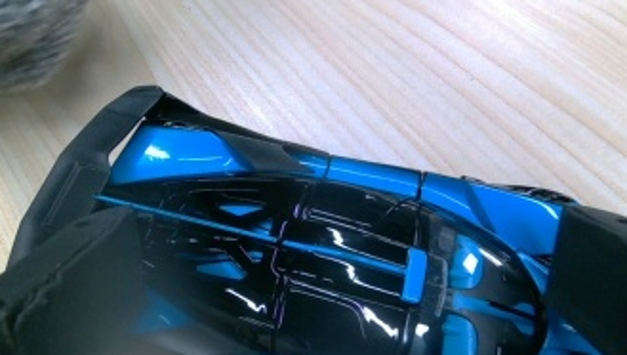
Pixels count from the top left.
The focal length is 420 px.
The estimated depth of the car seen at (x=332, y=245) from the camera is 91mm.
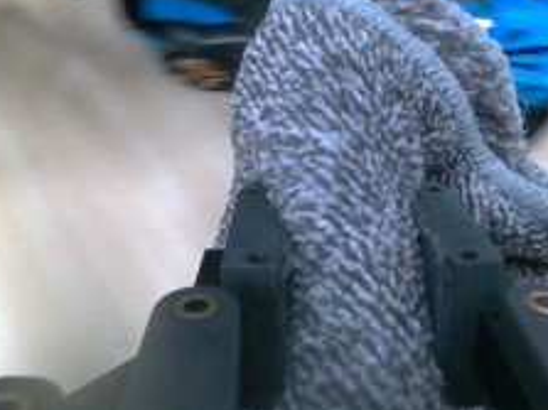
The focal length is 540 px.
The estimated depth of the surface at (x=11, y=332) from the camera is 165mm.
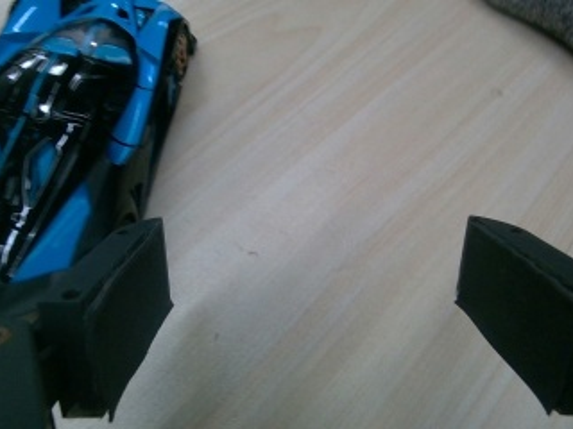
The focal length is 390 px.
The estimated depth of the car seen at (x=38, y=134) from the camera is 119mm.
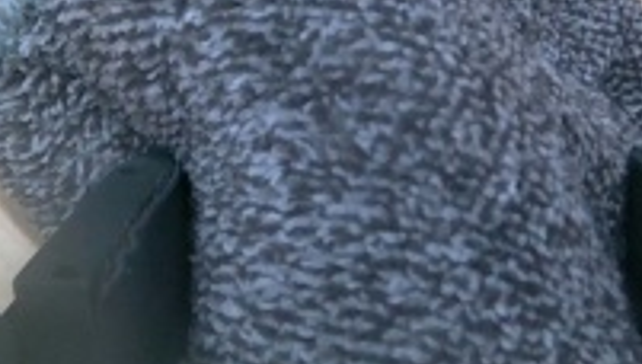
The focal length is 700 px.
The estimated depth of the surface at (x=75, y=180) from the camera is 94mm.
